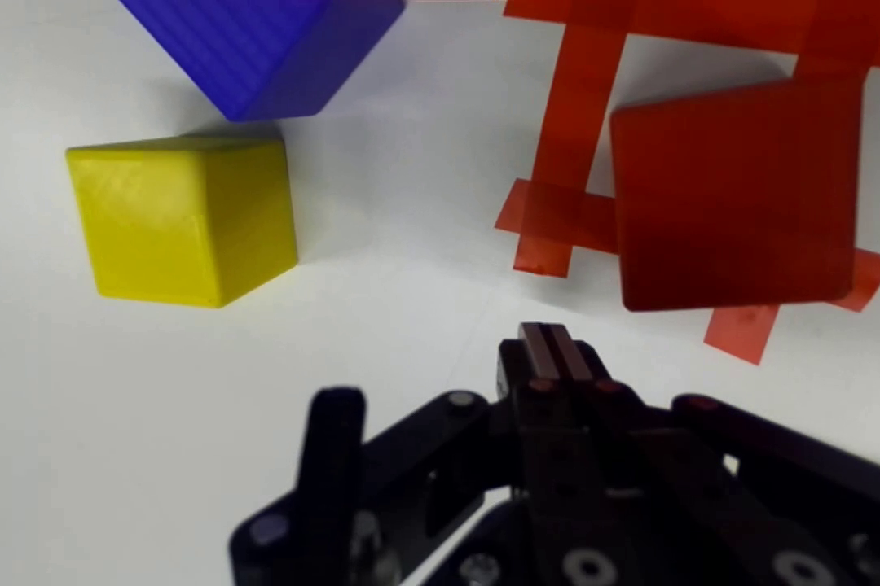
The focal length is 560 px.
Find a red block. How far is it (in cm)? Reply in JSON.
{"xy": [737, 157], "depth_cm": 12.1}
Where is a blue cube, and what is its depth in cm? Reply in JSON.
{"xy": [270, 54], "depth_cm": 14.4}
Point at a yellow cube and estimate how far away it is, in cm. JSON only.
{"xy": [183, 198], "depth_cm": 16.6}
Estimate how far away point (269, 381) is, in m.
0.244
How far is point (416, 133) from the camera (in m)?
0.191
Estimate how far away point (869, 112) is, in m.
0.154
